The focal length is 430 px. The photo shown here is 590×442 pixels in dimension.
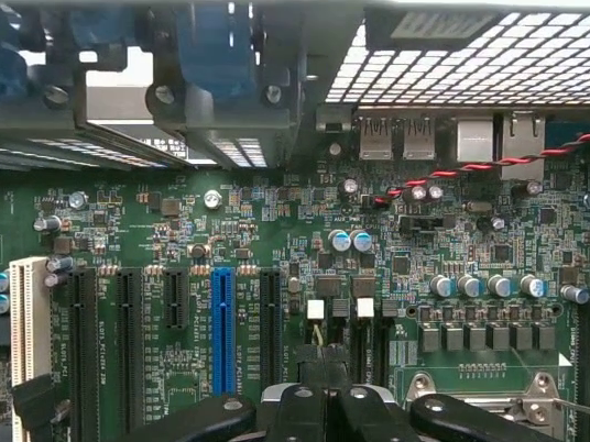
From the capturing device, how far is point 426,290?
19.7 cm

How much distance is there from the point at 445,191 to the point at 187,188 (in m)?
0.115

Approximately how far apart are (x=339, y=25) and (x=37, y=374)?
0.183m

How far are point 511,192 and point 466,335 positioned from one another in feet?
0.222

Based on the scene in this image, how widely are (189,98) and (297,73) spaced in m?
0.021

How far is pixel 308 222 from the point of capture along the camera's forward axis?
193 millimetres

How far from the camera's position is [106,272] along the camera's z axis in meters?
0.191

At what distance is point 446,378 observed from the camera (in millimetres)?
199

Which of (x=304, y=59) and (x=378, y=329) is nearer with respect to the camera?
(x=304, y=59)

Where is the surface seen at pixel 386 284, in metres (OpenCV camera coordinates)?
(0.041, 0.028, 0.196)

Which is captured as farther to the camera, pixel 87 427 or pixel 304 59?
pixel 87 427

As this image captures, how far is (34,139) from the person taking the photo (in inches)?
3.66

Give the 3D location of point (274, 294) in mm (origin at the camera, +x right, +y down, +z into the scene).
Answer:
(-9, 31, 186)

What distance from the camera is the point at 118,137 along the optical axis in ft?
0.332

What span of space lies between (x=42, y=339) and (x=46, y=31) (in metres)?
0.151

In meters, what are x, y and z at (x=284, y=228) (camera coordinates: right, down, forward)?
(-0.005, 0.003, 0.193)

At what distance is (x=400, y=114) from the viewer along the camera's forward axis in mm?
167

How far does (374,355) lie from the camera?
0.195 m

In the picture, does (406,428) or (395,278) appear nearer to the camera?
(406,428)

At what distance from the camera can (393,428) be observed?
8.4cm

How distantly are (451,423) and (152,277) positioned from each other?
0.142 m
